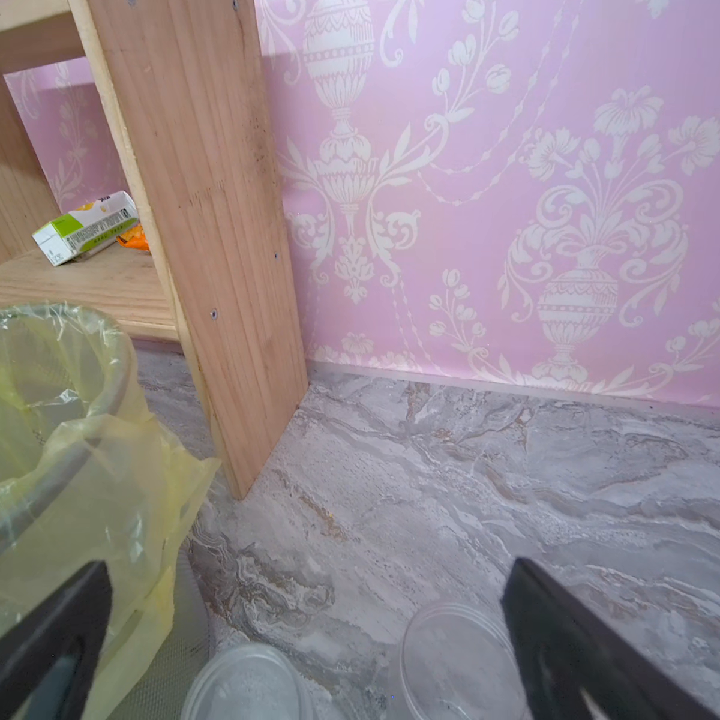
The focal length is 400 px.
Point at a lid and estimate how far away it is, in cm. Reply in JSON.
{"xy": [247, 686], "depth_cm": 18.2}
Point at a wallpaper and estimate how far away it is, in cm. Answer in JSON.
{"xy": [583, 183], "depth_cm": 42.5}
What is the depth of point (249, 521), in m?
0.438
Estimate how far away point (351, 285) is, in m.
0.585
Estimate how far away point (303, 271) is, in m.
0.599
